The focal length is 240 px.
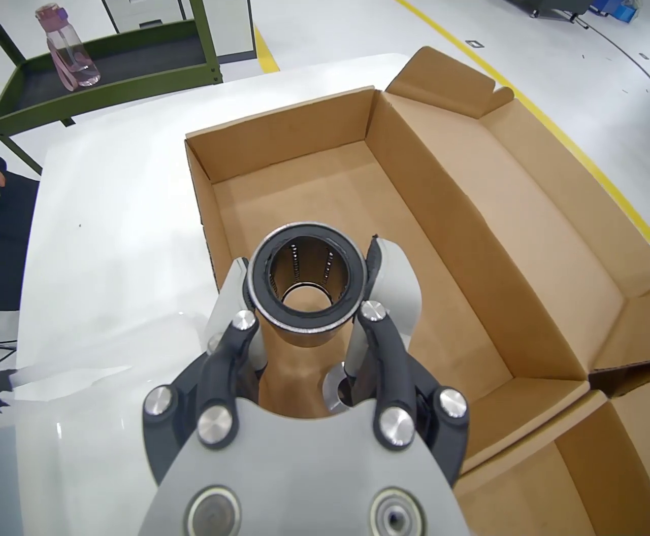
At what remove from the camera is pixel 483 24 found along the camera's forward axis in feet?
5.644

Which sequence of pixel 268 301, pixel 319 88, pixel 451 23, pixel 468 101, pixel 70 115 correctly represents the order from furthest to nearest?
pixel 451 23, pixel 70 115, pixel 319 88, pixel 468 101, pixel 268 301

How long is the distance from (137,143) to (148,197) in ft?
0.332

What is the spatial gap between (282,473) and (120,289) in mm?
273

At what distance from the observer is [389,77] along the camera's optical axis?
372mm

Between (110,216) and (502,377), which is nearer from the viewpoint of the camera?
(502,377)

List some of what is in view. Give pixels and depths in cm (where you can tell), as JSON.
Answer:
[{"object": "green cart", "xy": [106, 76], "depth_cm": 69.3}, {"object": "cylindrical linear bearing", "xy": [308, 285]}, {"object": "pink bottle", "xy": [70, 47], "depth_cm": 60.3}]

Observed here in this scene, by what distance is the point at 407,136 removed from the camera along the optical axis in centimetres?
23.9

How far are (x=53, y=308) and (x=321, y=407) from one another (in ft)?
0.939

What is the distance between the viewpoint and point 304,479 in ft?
0.159

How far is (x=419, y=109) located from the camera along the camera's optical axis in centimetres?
26.6

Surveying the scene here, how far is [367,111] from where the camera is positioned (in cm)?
27.9

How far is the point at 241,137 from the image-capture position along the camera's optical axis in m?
0.250

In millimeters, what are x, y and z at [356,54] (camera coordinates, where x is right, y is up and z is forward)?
(236, 1286, 1473)

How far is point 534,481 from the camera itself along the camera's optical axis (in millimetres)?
169

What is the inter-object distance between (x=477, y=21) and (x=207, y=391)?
286.0 centimetres

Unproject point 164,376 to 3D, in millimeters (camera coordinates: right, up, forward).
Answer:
(-135, -103, 207)

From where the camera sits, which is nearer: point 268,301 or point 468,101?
point 268,301
